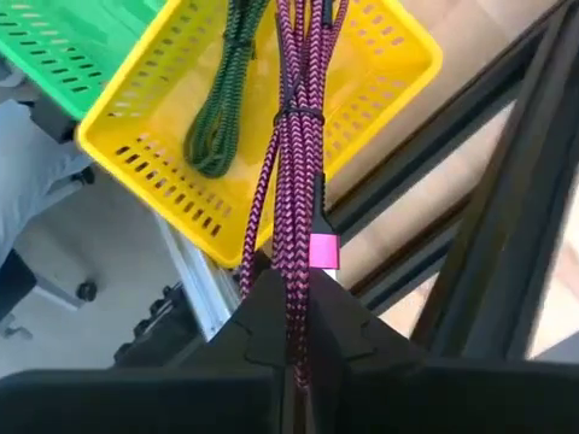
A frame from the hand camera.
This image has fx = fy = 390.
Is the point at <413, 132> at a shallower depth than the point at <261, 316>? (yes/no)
no
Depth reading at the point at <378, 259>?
262 millimetres
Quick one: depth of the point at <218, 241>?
208 millimetres
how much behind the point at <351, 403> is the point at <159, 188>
139 millimetres
